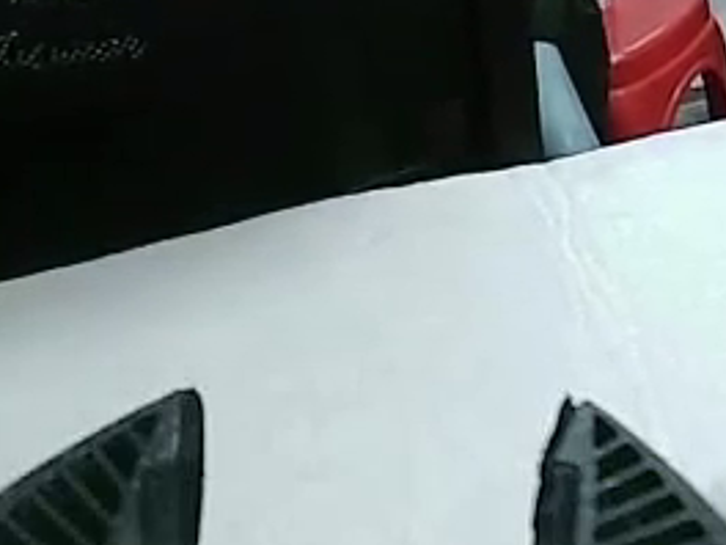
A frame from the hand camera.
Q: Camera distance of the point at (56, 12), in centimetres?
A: 56.0
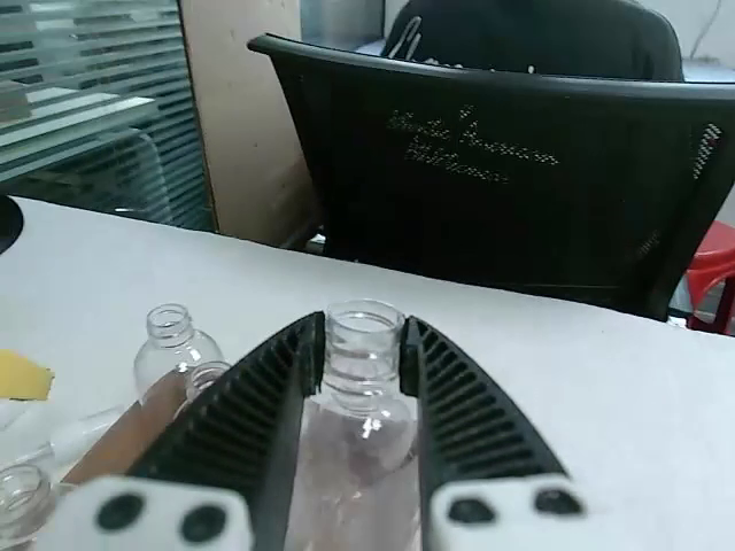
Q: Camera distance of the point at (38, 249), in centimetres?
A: 60.2
